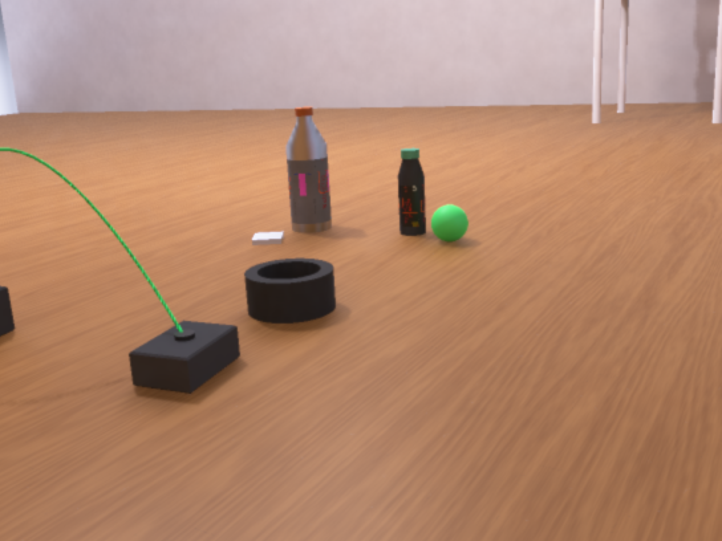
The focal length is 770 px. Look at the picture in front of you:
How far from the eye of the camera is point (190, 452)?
1.957 feet

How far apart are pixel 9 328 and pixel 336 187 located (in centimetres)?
93.9

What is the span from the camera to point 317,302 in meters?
0.88

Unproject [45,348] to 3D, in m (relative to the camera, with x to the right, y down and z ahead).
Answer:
(-0.345, 0.085, 0.831)

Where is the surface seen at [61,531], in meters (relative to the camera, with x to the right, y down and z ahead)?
(-0.197, 0.172, 0.504)

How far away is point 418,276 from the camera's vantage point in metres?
1.02

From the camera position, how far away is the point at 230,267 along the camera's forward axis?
1114 mm

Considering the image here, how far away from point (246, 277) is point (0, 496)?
0.39 metres

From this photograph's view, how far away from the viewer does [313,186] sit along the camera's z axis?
1279mm

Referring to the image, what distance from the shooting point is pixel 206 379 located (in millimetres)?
721

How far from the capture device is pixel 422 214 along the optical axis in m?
1.24

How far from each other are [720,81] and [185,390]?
90.34 inches

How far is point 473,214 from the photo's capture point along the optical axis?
54.14 inches

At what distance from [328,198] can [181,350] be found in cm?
63.9

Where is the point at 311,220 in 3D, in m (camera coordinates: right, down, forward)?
(-0.084, -0.084, 1.294)

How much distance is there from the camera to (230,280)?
1.05 meters
